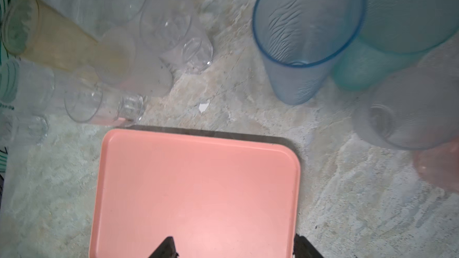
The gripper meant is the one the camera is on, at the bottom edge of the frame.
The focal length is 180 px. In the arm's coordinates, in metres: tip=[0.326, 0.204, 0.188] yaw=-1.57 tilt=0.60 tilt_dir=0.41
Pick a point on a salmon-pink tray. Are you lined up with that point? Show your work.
Salmon-pink tray: pixel (210, 192)
Where the gripper would land if lowered vertically: (263, 192)
Error right in the image ≈ -0.088 m
Error up in the image ≈ -0.005 m
Image right, in the arm's axes = (cos(yaw), sin(yaw)) = (cos(-1.57), sin(-1.57)) = (0.001, -1.000)
Image up, in the arm's axes = (-sin(yaw), cos(yaw)) = (1.000, 0.001)
Move = error right * image right + error up * image up = -0.088 * (0.001, -1.000) + (-0.005) * (1.000, 0.001) = (-0.005, 0.088) m
Goal = tip + move = (0.326, 0.204) + (-0.005, 0.088) = (0.321, 0.292) m
Distance to move = sqrt((-0.005)^2 + 0.088^2) = 0.088 m
Lined up (within 0.02 m)? 0.088 >= 0.02, so no
